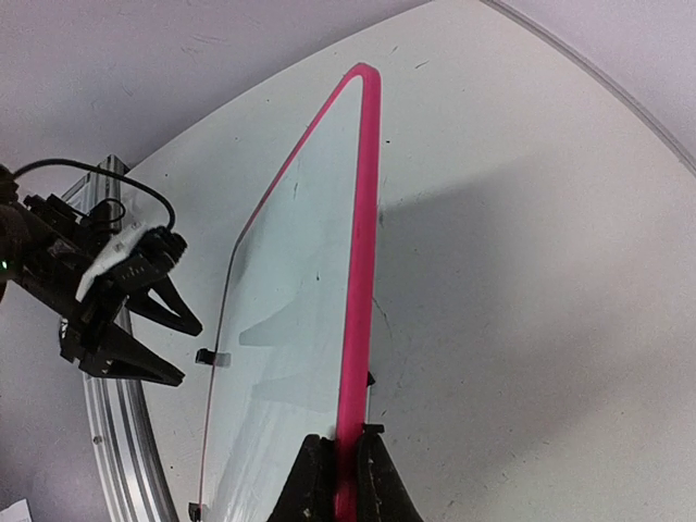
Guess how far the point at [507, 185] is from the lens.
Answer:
The depth is 36.2 centimetres.
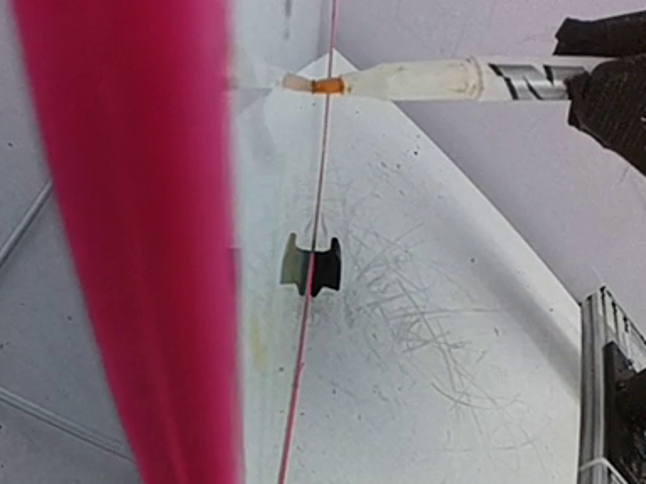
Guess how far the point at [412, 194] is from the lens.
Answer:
The depth is 53.3 centimetres.
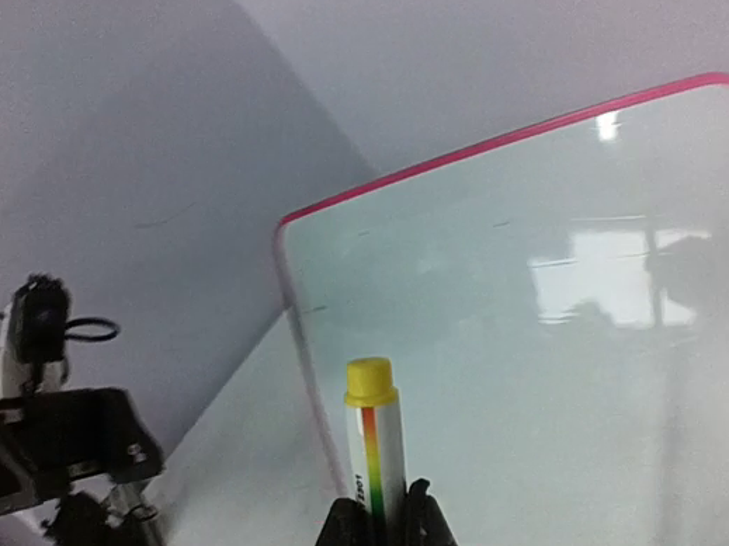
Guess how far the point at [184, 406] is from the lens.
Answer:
The depth is 80.5 centimetres.
